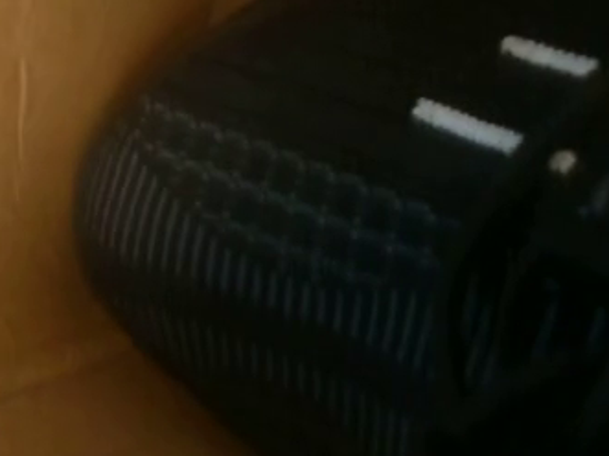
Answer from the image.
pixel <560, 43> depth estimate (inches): 6.0
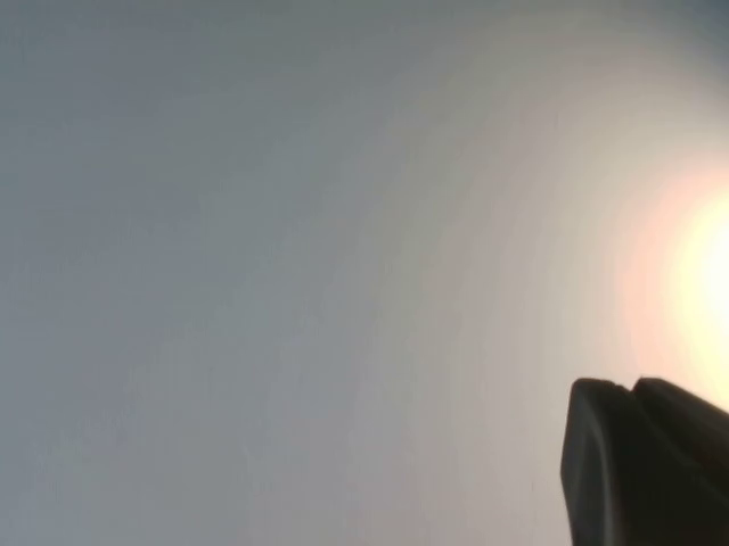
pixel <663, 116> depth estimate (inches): 47.5
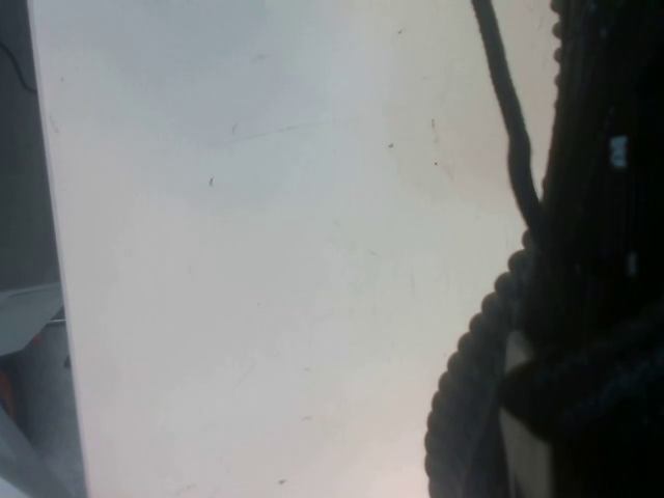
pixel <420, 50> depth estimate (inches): 11.9
